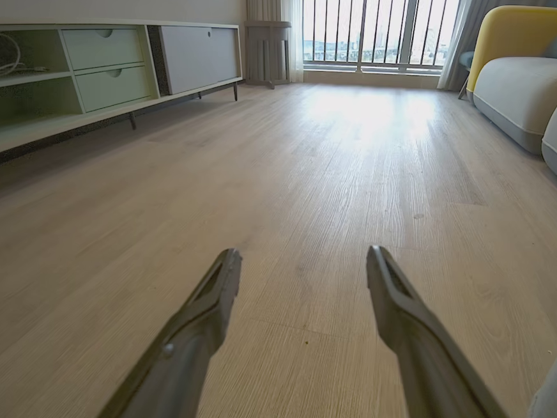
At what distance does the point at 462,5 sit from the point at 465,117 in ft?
5.148

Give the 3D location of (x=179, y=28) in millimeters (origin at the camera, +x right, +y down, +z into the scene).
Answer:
(-528, -964, 1696)

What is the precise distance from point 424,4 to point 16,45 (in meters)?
3.303

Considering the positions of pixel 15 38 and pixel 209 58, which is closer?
pixel 15 38

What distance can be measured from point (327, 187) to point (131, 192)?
66.1cm

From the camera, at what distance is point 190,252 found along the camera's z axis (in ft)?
2.570

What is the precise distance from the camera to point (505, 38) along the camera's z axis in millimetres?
1983

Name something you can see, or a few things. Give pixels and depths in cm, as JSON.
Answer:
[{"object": "low cabinet", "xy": [52, 71], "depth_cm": 118.7}, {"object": "yellow sofa", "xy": [522, 36], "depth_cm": 192.3}]

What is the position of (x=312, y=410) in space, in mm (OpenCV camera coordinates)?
(48, 283, 444)

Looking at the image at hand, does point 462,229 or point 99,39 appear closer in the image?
point 462,229

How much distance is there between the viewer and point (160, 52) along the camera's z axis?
1.607 metres

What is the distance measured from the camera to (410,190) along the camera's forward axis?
104.3 centimetres

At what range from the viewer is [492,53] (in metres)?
2.057

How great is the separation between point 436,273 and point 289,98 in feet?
7.124

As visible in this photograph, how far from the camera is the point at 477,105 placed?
1980 millimetres

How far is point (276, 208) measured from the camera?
971 mm

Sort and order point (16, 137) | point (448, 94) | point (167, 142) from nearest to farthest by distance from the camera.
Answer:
point (16, 137), point (167, 142), point (448, 94)

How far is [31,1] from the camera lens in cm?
134.5
